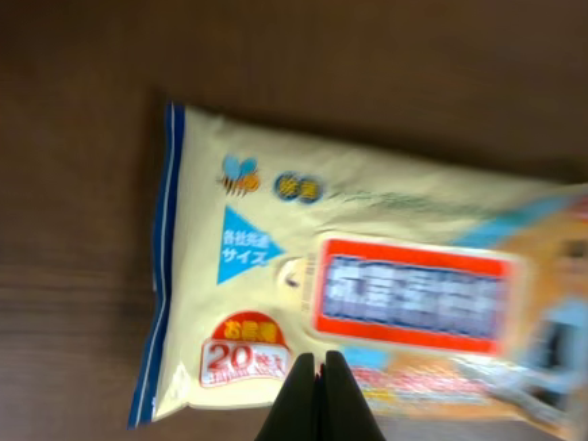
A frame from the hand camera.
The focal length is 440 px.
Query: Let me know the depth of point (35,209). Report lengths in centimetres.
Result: 20.3 cm
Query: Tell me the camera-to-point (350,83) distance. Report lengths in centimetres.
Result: 21.1 cm
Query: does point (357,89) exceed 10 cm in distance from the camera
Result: yes
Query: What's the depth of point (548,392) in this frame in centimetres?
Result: 19.9 cm
